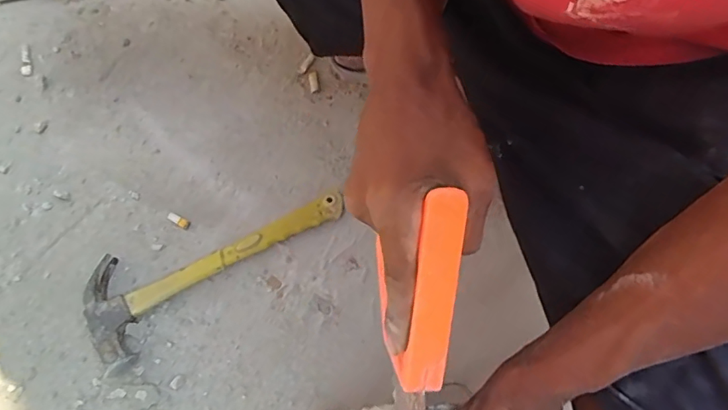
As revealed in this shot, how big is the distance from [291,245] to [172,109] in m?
0.220

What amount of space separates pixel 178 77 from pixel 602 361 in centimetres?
54.6

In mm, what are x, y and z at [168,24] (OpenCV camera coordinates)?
(-245, -227, 629)

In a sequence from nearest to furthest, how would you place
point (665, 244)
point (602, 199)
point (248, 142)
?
point (665, 244) → point (602, 199) → point (248, 142)

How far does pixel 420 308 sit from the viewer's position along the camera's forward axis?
0.274 metres

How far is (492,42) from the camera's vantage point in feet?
1.120

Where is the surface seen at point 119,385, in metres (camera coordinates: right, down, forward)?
(-0.242, 0.178, 0.494)

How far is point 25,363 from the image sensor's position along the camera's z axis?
1.643 ft

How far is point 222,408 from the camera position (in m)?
0.495

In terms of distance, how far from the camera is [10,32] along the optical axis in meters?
0.610

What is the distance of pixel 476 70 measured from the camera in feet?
1.121

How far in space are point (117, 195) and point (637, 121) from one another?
1.682 ft

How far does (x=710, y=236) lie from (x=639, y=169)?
0.277ft

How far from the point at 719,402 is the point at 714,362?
0.066 feet

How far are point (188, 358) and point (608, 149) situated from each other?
1.408 feet

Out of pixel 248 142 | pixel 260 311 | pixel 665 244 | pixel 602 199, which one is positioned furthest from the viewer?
pixel 248 142

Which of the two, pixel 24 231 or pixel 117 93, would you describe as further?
pixel 117 93

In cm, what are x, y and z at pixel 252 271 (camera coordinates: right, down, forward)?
(-12.0, 7.2, 54.2)

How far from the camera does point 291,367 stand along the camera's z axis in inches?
20.14

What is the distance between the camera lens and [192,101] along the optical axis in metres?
0.601

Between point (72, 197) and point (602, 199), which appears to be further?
point (72, 197)

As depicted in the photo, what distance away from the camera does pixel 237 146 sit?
58.4 centimetres
